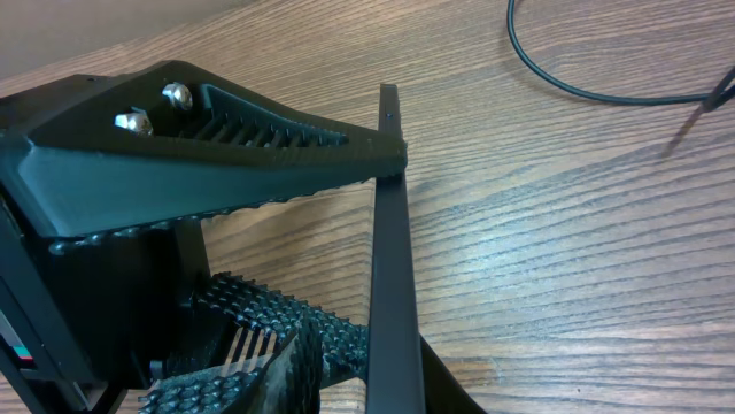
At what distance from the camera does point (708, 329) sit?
8.57 inches

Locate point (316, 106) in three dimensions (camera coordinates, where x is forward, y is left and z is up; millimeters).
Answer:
(349, 45, 93)

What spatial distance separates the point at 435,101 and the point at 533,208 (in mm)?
120

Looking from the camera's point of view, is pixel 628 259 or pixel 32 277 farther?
pixel 628 259

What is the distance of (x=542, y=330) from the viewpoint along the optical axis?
0.787 ft

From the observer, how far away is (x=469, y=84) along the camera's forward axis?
31.3 centimetres

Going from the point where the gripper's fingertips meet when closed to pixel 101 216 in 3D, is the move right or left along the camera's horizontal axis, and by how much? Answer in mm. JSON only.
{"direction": "left", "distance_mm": 52}

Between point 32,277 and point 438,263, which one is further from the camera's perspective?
point 438,263

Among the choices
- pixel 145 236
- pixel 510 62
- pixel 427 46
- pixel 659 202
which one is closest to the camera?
pixel 145 236

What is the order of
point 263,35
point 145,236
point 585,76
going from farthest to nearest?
point 263,35, point 585,76, point 145,236

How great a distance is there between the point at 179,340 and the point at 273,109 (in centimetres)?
9.6

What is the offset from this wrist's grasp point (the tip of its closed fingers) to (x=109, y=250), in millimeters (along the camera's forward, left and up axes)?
(5, 69, 23)

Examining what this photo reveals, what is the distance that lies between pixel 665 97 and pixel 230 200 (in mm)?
319

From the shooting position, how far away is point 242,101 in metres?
0.11

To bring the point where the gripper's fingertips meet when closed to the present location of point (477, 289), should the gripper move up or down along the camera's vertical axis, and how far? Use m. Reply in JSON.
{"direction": "down", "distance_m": 0.023}

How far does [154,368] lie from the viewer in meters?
0.13

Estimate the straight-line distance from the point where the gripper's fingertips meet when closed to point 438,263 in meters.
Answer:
0.18

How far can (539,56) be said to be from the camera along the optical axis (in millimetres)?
305

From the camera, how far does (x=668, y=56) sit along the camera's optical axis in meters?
0.28

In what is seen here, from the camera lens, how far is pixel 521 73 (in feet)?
1.00

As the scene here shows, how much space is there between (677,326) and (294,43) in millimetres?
389

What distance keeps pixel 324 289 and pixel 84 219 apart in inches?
8.89

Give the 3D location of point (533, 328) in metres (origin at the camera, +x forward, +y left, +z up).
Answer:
(0.242, -0.110, -0.080)

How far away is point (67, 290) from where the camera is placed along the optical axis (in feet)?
0.28

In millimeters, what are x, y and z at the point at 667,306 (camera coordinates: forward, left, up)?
(226, -186, -62)

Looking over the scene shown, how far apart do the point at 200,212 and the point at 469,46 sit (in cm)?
31.0

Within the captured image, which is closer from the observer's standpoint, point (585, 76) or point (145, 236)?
point (145, 236)
